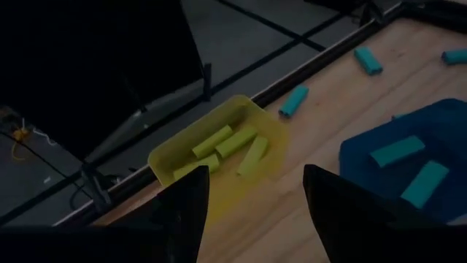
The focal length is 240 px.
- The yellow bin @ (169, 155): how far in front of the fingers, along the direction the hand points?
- About 240 mm
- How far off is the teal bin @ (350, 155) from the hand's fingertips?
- About 248 mm
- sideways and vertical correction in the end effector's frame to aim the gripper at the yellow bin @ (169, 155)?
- 114 mm left, then 103 mm down
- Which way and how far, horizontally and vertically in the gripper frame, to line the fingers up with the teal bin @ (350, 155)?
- 142 mm right, then 78 mm down
